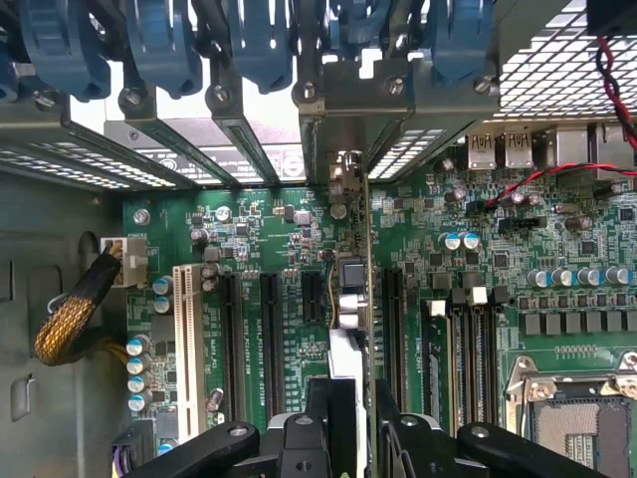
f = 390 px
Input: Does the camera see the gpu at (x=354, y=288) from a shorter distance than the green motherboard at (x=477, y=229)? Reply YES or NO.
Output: YES
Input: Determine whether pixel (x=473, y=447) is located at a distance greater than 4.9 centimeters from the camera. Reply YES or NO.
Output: YES
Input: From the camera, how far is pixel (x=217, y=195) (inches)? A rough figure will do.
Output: 8 inches.
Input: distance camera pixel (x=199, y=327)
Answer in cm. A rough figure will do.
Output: I'd estimate 19 centimeters.
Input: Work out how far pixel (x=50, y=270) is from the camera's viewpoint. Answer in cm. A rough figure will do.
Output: Pixel (x=50, y=270) sits about 16 centimeters away.
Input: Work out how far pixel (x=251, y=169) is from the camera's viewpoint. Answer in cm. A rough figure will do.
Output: It's about 17 centimeters away.
